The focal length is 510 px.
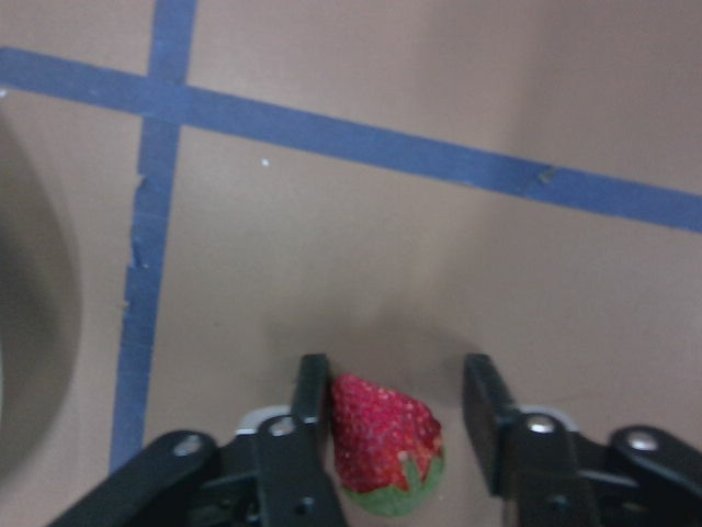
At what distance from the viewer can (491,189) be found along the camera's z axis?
0.135m

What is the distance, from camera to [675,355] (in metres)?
0.150

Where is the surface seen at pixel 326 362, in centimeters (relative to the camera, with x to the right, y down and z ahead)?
(-1.0, 2.9, 15.0)

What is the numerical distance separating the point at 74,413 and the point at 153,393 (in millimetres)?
25

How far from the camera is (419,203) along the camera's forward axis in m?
0.136

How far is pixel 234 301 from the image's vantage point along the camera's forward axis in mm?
145

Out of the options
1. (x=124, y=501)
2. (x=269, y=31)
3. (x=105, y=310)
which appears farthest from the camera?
(x=105, y=310)

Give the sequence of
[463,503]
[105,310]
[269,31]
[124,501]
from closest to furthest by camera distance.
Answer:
[124,501] → [269,31] → [105,310] → [463,503]

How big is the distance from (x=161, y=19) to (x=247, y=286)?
7.0 centimetres

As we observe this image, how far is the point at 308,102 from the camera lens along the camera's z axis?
129 mm

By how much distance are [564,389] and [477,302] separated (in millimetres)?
39

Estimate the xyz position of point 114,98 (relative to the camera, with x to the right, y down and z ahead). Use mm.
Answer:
(-62, -41, 129)

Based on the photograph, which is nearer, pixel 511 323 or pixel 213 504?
pixel 213 504

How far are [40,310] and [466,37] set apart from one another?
0.447ft

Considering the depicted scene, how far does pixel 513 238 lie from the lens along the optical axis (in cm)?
13.9

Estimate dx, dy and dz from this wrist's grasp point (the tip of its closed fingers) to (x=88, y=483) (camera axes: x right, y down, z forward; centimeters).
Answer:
(-9.8, 3.2, 0.4)

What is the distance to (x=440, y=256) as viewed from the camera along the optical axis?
141 millimetres

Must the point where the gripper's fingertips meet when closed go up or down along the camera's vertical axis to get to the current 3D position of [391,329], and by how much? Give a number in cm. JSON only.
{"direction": "up", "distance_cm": 1.9}

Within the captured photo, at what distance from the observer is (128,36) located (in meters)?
0.124

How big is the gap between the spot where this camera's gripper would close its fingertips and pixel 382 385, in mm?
8

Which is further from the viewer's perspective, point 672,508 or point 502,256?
point 502,256

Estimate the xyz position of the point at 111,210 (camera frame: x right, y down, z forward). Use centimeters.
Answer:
(-6.7, -1.4, 13.7)

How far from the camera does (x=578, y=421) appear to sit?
0.156 meters

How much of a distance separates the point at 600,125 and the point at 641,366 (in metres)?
0.072

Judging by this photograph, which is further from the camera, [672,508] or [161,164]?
[161,164]

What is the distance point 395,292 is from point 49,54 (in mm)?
106

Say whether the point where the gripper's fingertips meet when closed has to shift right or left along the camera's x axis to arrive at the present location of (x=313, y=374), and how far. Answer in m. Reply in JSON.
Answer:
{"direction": "left", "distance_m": 0.024}
